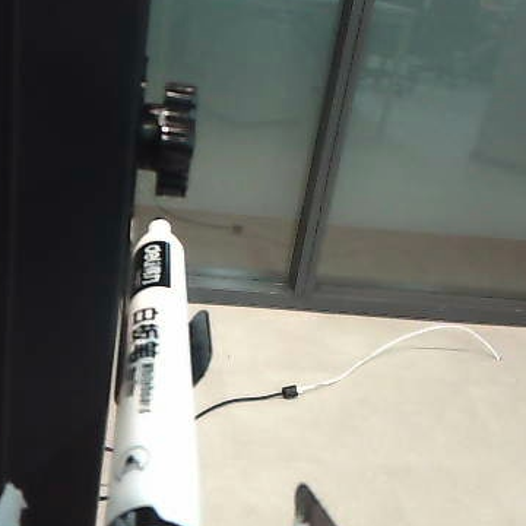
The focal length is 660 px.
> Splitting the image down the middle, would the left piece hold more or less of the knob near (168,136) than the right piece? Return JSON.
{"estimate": "more"}
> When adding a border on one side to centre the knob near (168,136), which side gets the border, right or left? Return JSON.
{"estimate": "left"}
